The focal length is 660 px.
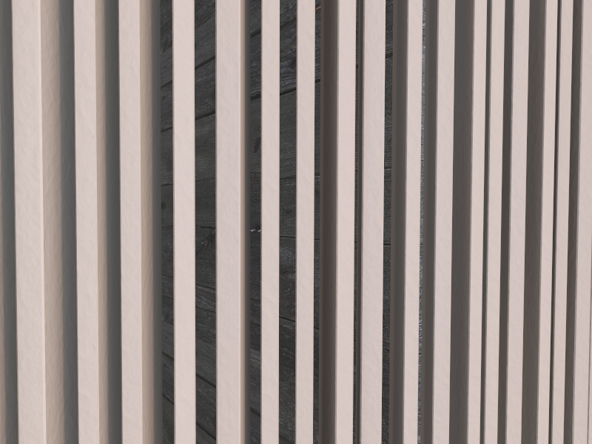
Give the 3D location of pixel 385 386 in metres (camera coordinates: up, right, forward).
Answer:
(-0.31, 0.17, 1.22)

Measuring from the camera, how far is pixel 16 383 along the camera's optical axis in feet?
1.34

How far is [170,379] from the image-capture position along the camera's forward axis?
2.42m

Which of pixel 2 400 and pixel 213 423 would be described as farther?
pixel 213 423

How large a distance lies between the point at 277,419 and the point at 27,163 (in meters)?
0.23

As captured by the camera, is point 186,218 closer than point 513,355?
Yes

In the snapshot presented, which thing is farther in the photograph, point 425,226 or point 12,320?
point 425,226

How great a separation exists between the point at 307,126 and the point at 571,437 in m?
0.39

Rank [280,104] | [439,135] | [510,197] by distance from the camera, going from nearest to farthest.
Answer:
[439,135] → [510,197] → [280,104]

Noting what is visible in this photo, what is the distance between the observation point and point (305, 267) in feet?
1.50

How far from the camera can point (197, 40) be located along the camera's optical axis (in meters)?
2.13

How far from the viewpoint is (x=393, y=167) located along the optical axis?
55cm

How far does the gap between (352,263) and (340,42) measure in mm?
157

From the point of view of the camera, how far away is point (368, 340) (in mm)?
485

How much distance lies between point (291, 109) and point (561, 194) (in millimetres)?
1030

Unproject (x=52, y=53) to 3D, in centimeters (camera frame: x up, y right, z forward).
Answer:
(10, -14, 39)

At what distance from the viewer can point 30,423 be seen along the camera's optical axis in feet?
1.23

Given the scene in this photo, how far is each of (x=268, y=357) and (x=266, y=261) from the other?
6 cm

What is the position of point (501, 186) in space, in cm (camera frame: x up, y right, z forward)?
(3, 17, 54)

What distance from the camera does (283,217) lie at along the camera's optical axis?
159 centimetres

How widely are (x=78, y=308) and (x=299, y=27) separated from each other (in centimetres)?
24

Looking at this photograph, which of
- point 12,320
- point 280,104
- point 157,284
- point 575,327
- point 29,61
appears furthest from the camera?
point 280,104

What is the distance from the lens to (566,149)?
0.58 m
